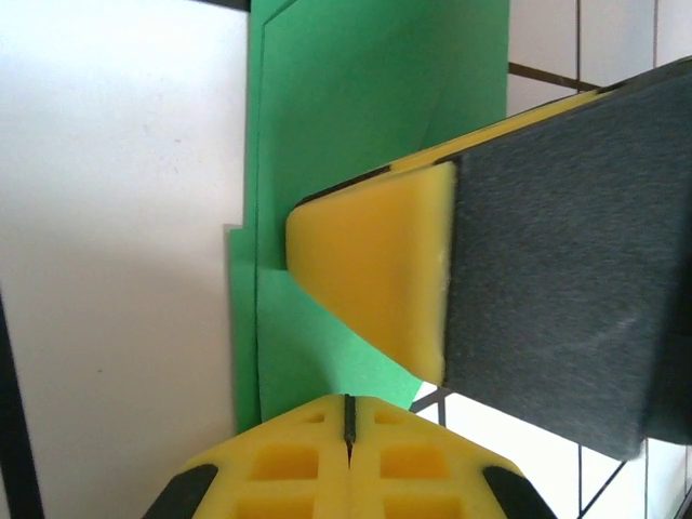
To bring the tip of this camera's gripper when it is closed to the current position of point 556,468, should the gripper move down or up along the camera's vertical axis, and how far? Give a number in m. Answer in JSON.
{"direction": "down", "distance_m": 0.056}

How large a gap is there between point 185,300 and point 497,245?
0.06 meters

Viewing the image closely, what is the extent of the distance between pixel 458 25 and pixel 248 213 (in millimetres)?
88

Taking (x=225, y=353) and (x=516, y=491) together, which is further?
(x=225, y=353)

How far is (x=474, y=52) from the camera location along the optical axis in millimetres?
129

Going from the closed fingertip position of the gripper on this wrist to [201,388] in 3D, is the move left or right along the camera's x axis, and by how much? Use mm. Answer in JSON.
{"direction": "left", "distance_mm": 29}

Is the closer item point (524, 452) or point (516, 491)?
point (516, 491)

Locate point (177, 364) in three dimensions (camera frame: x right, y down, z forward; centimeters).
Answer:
(-3.1, 1.9, 7.9)

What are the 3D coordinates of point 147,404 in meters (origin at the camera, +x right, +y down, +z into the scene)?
(-0.035, 0.026, 0.076)

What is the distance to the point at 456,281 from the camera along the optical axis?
63 mm

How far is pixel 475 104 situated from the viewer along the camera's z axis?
0.13 m

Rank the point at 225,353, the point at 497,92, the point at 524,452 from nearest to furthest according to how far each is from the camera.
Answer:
the point at 225,353, the point at 497,92, the point at 524,452

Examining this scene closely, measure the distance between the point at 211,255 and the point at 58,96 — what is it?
0.04 m

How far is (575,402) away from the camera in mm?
65

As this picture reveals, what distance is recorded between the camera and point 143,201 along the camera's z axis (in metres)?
0.07

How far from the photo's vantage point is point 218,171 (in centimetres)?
8.2

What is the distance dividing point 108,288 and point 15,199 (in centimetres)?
1.8

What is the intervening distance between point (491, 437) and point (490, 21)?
0.14 meters

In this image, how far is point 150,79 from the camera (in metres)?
0.07

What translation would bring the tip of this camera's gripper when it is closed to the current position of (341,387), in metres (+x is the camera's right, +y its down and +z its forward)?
(-0.002, -0.004, 0.010)

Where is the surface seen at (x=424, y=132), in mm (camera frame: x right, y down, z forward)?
(22, -36, 117)

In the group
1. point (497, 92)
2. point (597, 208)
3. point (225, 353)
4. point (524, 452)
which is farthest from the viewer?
point (524, 452)

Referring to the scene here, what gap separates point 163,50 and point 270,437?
0.07m

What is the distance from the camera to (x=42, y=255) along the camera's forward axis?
0.07 metres

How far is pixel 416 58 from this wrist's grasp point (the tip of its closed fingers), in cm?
9.2

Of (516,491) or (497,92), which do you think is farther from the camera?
(497,92)

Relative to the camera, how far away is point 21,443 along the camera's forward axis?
0.211 feet
